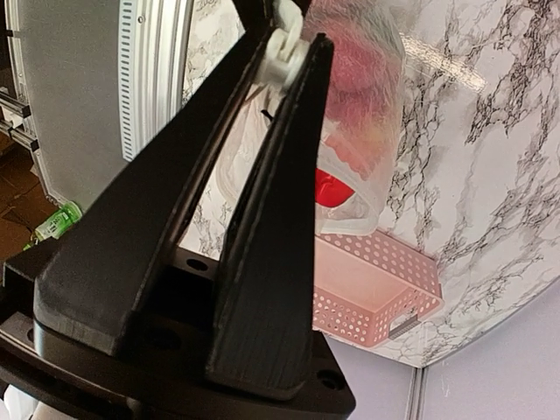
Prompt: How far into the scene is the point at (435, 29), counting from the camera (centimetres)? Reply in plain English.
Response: The point at (435, 29) is at a depth of 24.4 cm.

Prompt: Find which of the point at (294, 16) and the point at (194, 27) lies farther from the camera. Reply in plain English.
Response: Of the point at (294, 16) and the point at (194, 27), the one with the larger depth is the point at (194, 27).

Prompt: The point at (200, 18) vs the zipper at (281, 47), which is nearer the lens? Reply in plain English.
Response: Out of the point at (200, 18) and the zipper at (281, 47), closest to the camera is the zipper at (281, 47).

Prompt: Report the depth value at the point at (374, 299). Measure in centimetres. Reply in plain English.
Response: The point at (374, 299) is at a depth of 52.5 cm.

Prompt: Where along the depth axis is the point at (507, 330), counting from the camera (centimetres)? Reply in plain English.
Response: The image puts the point at (507, 330) at a depth of 44.0 cm.

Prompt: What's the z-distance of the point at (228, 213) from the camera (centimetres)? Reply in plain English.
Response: The range from the camera to the point at (228, 213) is 52.3 cm.

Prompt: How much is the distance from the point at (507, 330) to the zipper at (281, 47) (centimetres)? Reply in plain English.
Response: A straight line from the point at (507, 330) to the zipper at (281, 47) would be 67.9 cm long.

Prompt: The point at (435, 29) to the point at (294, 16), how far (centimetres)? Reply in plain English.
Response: From the point at (435, 29) to the point at (294, 16) it is 28.1 cm.

